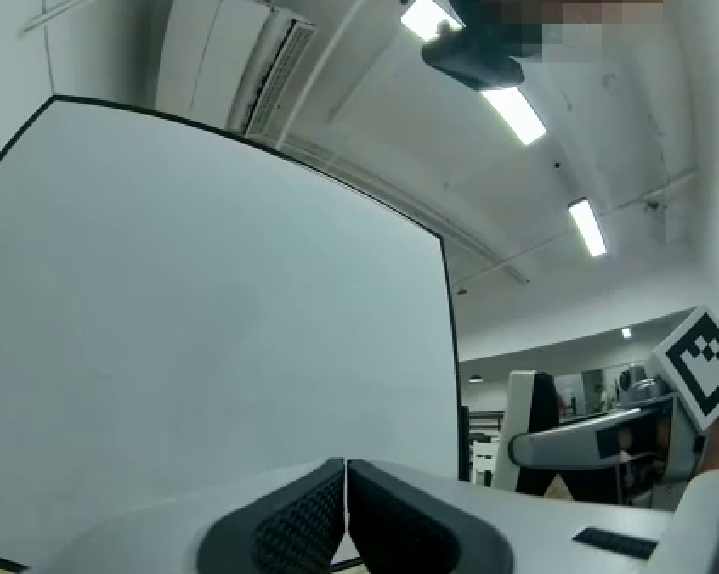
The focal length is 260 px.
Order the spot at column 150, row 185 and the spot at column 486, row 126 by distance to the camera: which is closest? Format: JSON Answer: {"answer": "spot at column 150, row 185"}
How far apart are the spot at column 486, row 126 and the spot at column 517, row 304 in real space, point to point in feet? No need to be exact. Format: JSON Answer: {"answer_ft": 12}
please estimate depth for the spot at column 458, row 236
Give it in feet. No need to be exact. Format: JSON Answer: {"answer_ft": 12}
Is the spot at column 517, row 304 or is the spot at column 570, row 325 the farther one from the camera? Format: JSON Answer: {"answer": "spot at column 517, row 304"}
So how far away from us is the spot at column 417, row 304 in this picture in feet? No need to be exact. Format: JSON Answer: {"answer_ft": 2}
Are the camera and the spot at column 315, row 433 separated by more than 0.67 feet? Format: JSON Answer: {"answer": true}
